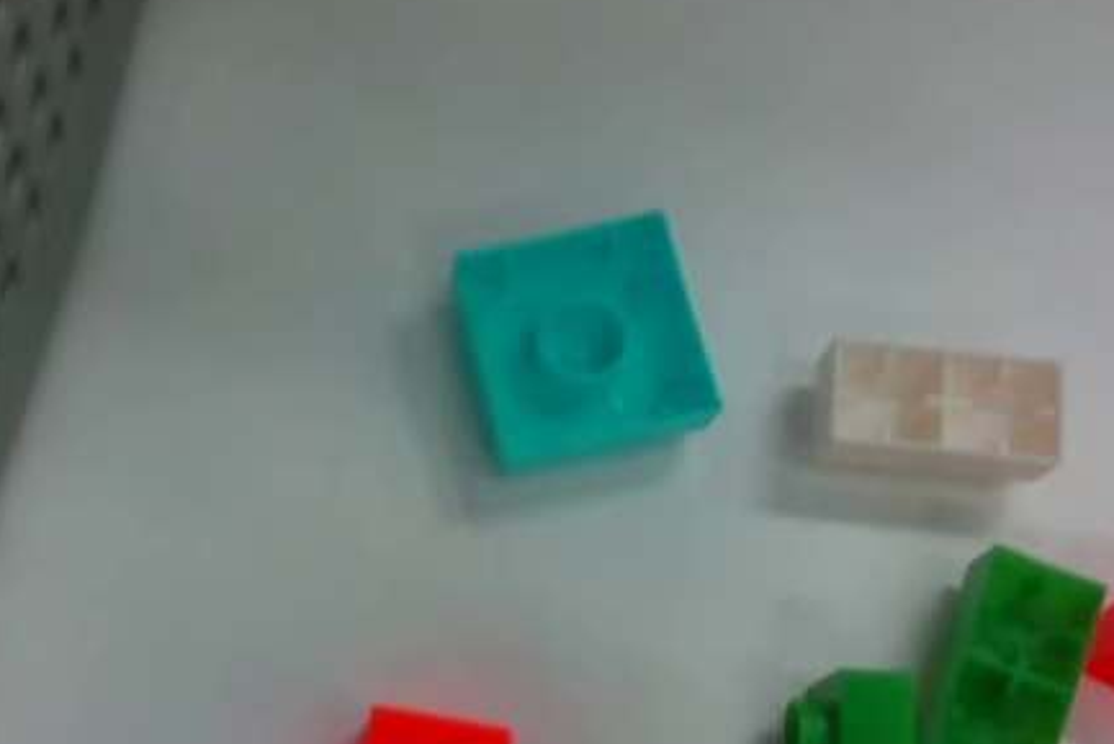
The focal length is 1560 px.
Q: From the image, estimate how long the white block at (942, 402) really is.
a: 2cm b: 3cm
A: b
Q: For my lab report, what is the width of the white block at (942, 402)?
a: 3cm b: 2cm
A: b
